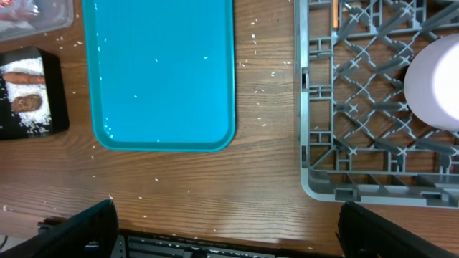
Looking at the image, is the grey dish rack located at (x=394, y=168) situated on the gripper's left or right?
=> right
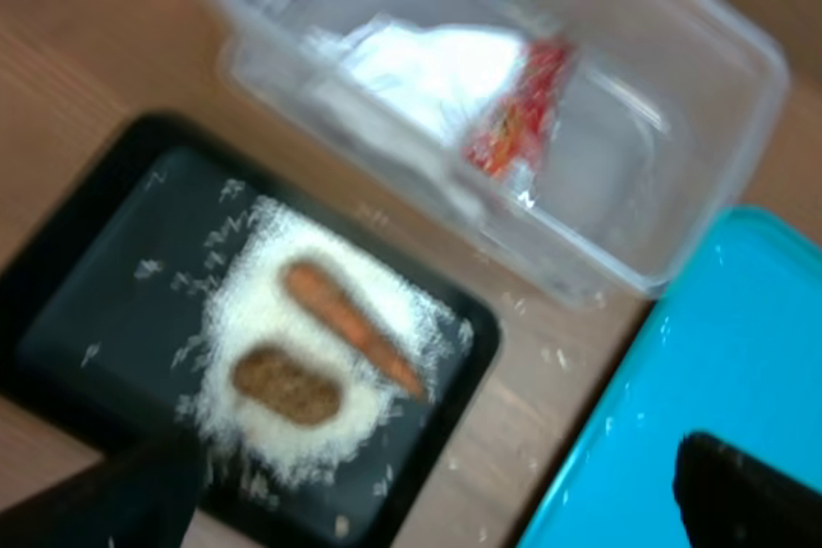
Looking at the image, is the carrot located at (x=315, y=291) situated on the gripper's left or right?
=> left
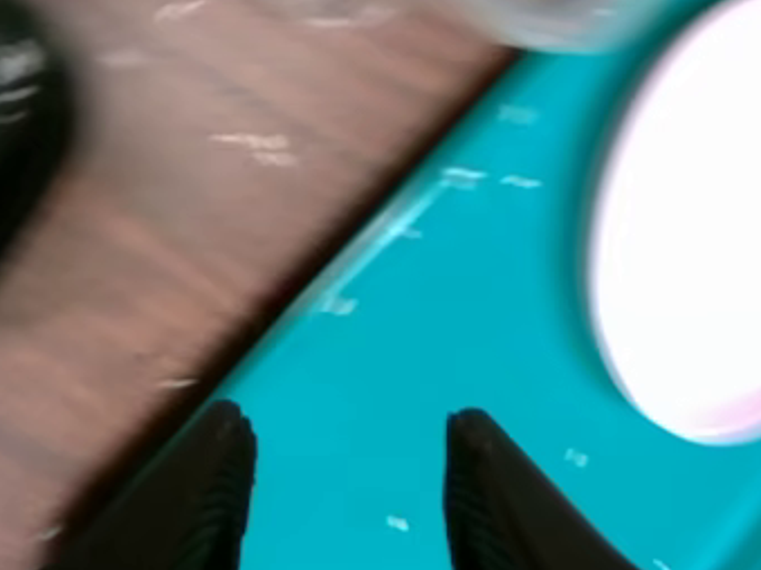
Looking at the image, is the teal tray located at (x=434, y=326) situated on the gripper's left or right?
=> right
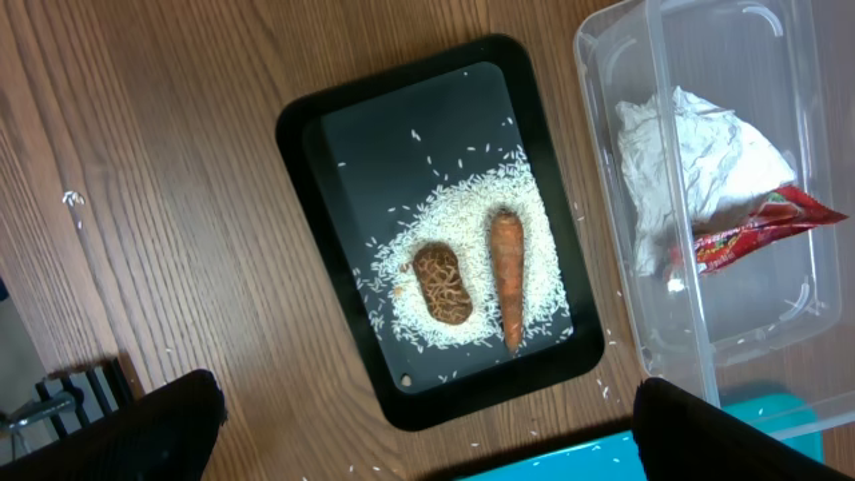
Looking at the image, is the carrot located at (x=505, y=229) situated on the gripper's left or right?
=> right
